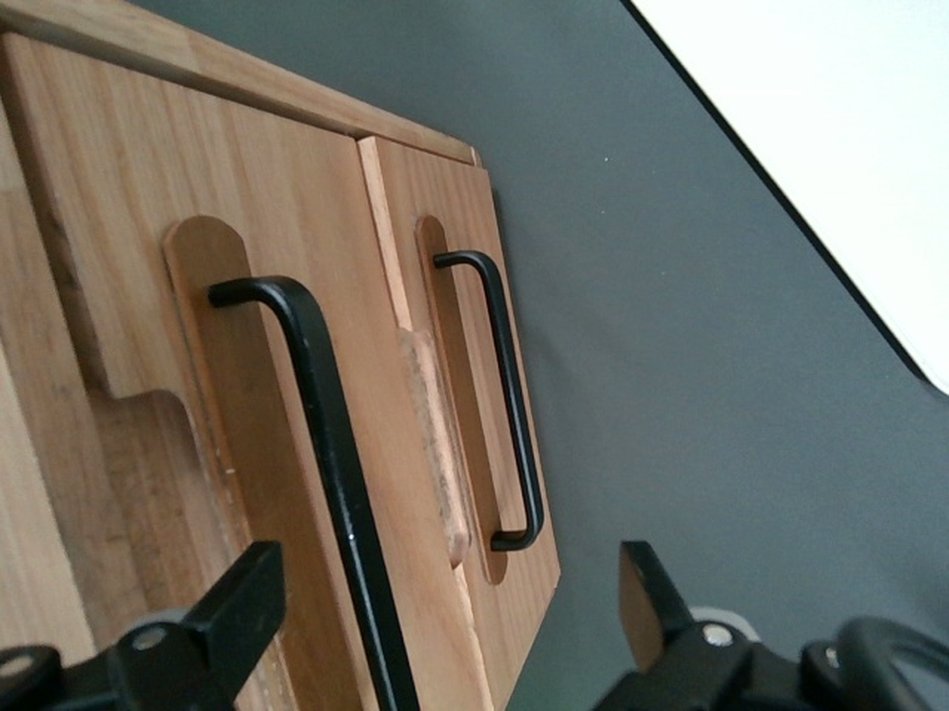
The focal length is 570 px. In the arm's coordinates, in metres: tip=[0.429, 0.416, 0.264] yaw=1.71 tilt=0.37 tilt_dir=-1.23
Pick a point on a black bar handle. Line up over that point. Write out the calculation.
Black bar handle: pixel (298, 311)
Where the gripper would land: (610, 353)
Error right in the picture ~ -0.047 m
Error up in the picture ~ 0.064 m
Picture right, in the arm's axes = (cos(yaw), sin(yaw)) = (cos(1.71), sin(1.71)) = (-0.139, 0.990)
Picture up, in the arm's axes = (-sin(yaw), cos(yaw)) = (-0.990, -0.139)
Move = error right * picture right + error up * picture up = -0.047 * (-0.139, 0.990) + 0.064 * (-0.990, -0.139) = (-0.057, -0.055) m
New position = tip + move = (0.429, 0.416) + (-0.057, -0.055) = (0.372, 0.361) m
Length of the move = sqrt((-0.057)**2 + (-0.055)**2) = 0.079 m
Lined up already (within 0.02 m)? 0.079 >= 0.02, so no
